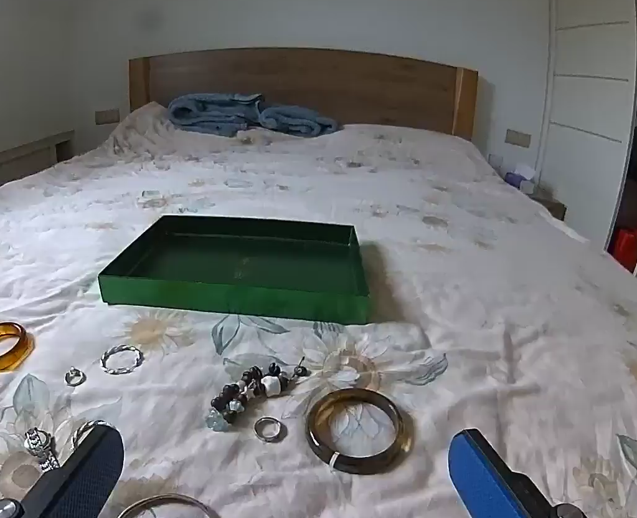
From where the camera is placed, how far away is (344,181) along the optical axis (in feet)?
3.32

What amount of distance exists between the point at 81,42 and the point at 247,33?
1.02m

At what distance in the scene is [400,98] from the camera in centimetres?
184.7

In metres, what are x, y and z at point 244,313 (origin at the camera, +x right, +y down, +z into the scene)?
(-0.078, 0.056, 0.396)

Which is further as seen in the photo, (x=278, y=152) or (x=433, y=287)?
(x=278, y=152)

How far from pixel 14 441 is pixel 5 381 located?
0.08 m

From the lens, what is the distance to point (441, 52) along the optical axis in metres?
1.79

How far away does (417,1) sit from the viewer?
5.540 feet

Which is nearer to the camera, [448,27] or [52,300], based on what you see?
[52,300]

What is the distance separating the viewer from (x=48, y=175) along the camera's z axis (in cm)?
103.9

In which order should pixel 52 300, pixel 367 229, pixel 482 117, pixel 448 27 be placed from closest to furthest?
pixel 52 300, pixel 367 229, pixel 448 27, pixel 482 117

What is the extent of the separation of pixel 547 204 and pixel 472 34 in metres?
1.00

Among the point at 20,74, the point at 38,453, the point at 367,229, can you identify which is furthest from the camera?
the point at 20,74

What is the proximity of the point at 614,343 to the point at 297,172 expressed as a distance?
0.89 meters

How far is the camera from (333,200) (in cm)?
81.8

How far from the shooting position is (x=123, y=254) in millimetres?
436

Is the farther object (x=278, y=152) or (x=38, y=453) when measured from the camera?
(x=278, y=152)

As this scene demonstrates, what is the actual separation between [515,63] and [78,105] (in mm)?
2546

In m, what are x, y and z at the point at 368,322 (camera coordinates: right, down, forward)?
(0.053, 0.066, 0.401)

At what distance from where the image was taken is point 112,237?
56.6 centimetres

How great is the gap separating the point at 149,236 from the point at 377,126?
142.2 centimetres

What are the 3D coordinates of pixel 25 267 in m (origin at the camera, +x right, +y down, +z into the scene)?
(-0.443, -0.004, 0.461)

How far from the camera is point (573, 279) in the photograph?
565 millimetres
